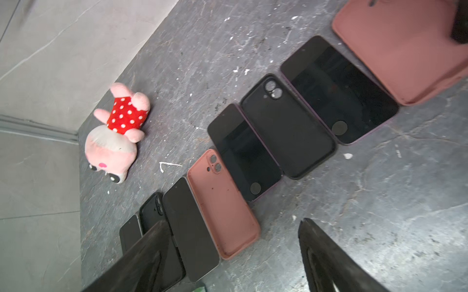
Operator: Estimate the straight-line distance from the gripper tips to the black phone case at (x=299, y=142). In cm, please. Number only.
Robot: 16.9
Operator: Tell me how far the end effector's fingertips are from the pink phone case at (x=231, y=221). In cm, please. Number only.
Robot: 16.9
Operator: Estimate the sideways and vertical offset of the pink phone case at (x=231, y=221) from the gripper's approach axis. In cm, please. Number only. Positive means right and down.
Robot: -0.3, 13.0
